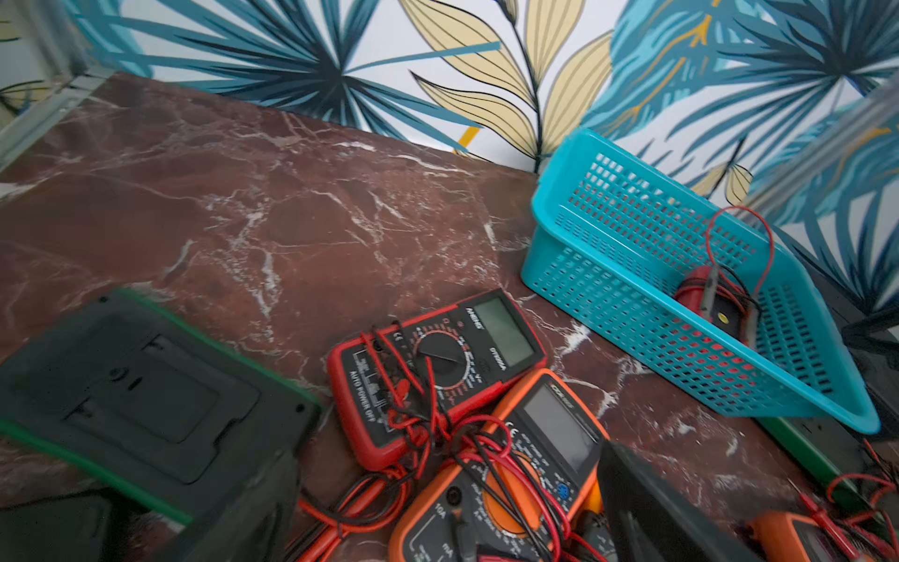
the red probe forward distance from tips along the gripper's pointing direction (centimetres): 9.7
shift to point the jaws at the red probe (centimetres; positive means right and up): (32.3, -20.7)
sideways move to the orange multimeter at pixel (560, 436) (centimetres; use signs: + is right): 8.6
left/right shift for the red ANENG meter at pixel (479, 342) (centimetres; use signs: + is right): 2.7
the orange multimeter at pixel (560, 436) approach depth from fingertips (centimetres): 10.4
